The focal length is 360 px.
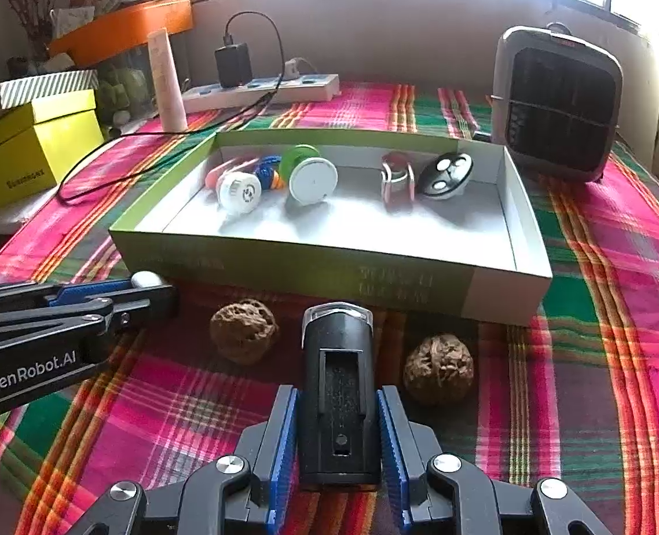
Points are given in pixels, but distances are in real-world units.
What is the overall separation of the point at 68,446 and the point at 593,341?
27.5cm

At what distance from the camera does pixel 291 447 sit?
93mm

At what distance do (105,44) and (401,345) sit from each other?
653 millimetres

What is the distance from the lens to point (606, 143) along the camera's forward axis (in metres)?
0.228

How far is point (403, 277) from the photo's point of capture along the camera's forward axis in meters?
0.157

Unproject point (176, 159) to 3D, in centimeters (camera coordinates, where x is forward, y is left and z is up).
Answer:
(34.5, 16.2, 11.8)

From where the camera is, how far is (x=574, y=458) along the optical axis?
0.351 ft

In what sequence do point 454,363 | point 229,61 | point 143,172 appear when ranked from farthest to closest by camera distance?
point 229,61 → point 143,172 → point 454,363

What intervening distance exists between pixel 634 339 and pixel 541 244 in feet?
0.283

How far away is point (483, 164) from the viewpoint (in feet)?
0.823

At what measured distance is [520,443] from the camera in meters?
0.117

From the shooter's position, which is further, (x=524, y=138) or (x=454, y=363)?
(x=524, y=138)

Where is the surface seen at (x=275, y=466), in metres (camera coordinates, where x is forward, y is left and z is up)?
(0.075, 0.013, -0.047)

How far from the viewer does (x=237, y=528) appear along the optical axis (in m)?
0.059

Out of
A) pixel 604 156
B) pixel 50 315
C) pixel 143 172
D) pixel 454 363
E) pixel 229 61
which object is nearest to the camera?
pixel 50 315

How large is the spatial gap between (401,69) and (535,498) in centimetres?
65.0

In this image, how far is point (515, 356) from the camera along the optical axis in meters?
0.148

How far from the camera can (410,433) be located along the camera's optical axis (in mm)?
85

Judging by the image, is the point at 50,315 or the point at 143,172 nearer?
the point at 50,315

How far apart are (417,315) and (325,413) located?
84 millimetres

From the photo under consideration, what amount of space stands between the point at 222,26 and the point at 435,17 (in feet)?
1.298

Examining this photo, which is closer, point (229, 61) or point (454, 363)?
point (454, 363)

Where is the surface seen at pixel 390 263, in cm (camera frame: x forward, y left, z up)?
(15.4, -2.6, 0.2)
